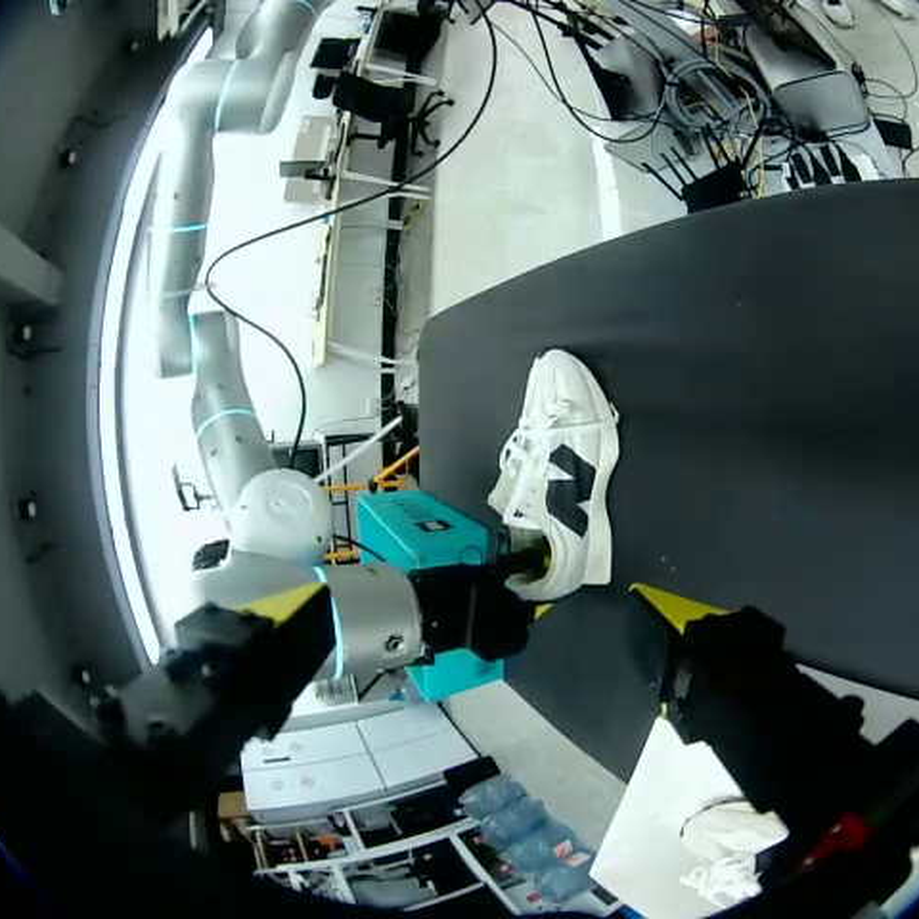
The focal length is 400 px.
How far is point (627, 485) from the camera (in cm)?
41.9
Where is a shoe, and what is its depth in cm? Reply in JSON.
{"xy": [556, 470], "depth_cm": 42.0}
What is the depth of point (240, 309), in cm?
269.0
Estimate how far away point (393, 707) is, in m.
2.99
